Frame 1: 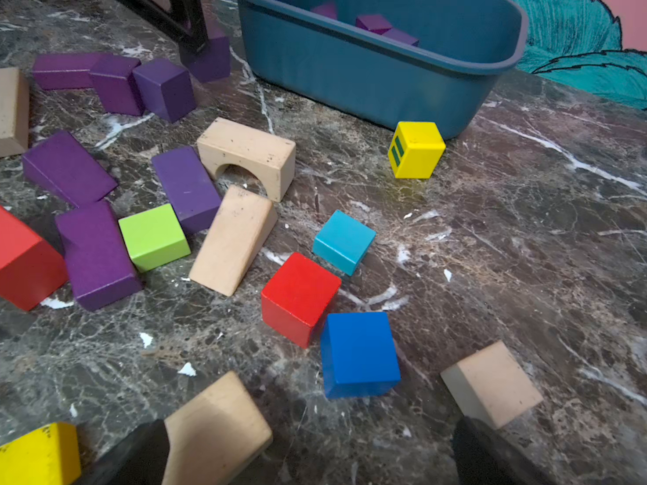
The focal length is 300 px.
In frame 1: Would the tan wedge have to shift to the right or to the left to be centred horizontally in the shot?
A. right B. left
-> A
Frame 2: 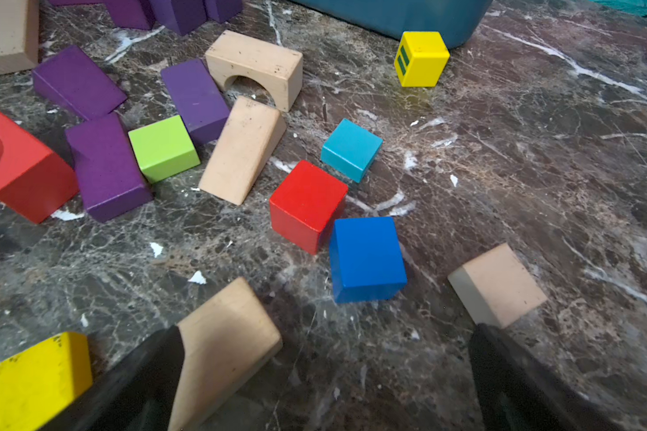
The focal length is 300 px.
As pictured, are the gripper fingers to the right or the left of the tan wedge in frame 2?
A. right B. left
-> A
